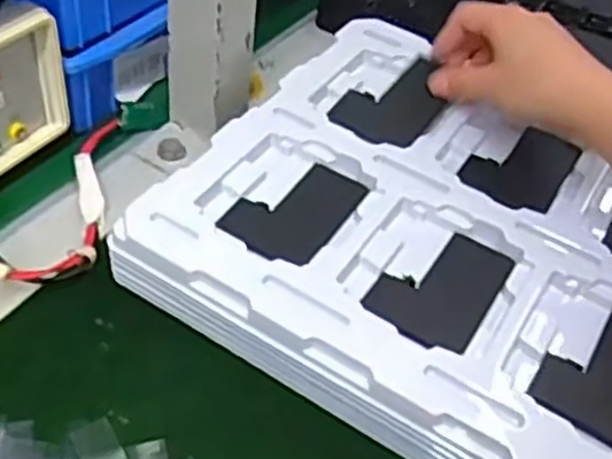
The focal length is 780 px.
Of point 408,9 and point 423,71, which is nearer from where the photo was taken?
point 423,71

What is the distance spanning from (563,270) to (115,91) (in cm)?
30.7

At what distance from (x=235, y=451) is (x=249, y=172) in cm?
16.4

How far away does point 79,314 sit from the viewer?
1.391 ft

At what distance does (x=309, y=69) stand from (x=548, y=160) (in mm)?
168

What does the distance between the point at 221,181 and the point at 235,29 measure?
98 mm

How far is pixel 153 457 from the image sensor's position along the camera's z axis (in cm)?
37.3

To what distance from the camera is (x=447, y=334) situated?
395 millimetres

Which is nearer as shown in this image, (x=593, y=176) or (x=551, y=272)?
(x=551, y=272)

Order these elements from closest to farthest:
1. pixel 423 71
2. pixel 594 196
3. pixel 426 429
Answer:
pixel 426 429 → pixel 594 196 → pixel 423 71

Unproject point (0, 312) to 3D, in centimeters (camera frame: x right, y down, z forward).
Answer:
(-16.4, 4.5, 41.8)

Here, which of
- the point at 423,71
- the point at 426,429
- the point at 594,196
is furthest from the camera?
the point at 423,71

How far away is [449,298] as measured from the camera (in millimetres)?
415

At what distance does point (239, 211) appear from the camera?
43.8 centimetres

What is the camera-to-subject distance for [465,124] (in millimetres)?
509

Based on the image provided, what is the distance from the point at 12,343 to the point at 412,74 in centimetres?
30.3

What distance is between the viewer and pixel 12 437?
37.1 centimetres

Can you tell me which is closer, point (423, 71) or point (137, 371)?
point (137, 371)

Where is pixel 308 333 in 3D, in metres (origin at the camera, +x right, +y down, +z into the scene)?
(0.001, 0.051, 0.381)

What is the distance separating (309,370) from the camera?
385 mm

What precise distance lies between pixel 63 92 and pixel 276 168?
142 mm

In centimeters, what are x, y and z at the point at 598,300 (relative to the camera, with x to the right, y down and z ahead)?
(15.7, 3.8, 42.1)

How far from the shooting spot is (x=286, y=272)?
404mm
